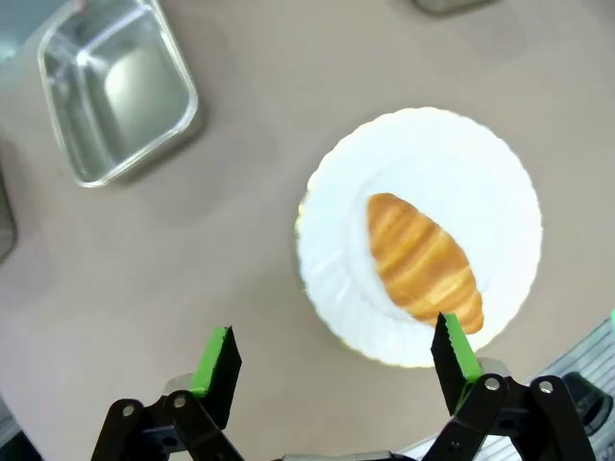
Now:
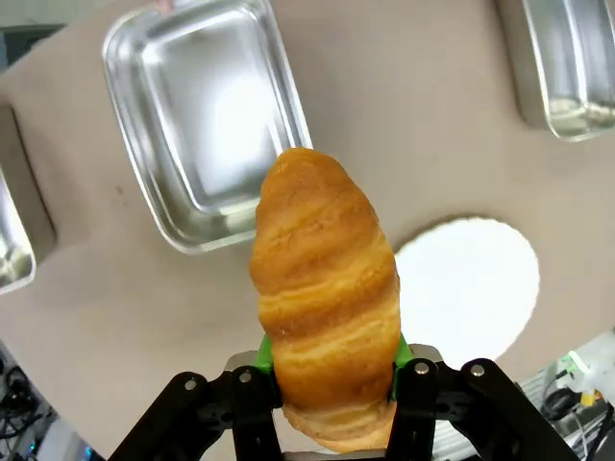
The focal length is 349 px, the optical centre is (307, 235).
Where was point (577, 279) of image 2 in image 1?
[589, 183]
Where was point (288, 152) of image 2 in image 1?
moved
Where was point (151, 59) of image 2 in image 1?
[82, 60]
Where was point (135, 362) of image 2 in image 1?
[88, 366]
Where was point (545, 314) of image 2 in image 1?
[567, 236]
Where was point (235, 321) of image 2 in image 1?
[170, 294]
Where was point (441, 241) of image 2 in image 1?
[370, 146]
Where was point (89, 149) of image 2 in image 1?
[41, 144]
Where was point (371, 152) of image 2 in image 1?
[265, 78]
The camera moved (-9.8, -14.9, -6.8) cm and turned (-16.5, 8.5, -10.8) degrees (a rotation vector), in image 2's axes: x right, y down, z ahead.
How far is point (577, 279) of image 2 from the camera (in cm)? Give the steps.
In image 1: (589, 183)
Lens distortion: too large to triangulate
Depth ≈ 37.7 cm
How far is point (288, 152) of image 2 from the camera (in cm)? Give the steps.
In image 1: it moved, so can't triangulate
Depth ≈ 11.5 cm
